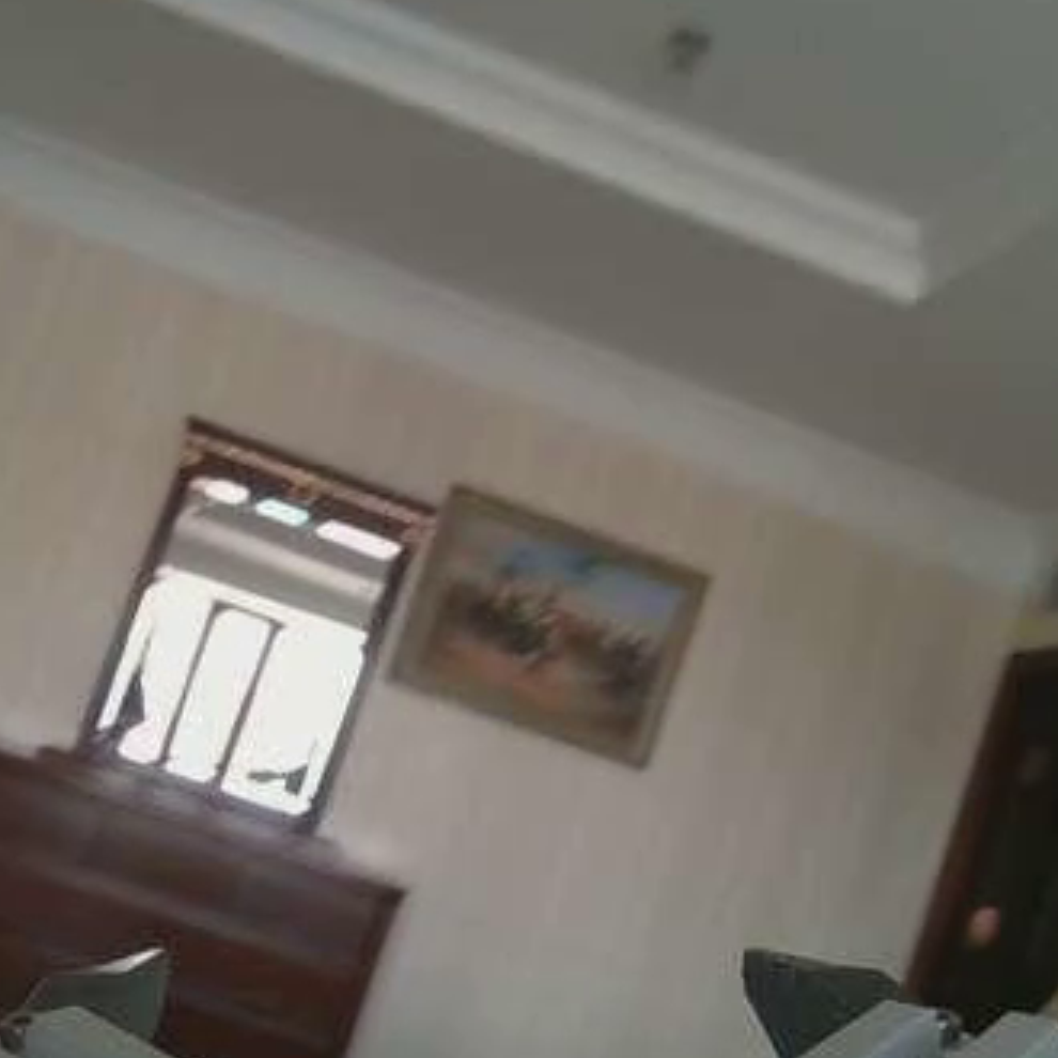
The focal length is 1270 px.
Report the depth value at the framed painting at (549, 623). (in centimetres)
The depth is 353.0 cm.

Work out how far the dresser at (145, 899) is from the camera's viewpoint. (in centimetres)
Depth: 294.6 cm.

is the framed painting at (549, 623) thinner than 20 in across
No

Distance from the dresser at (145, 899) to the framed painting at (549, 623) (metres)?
About 1.348 m apart.

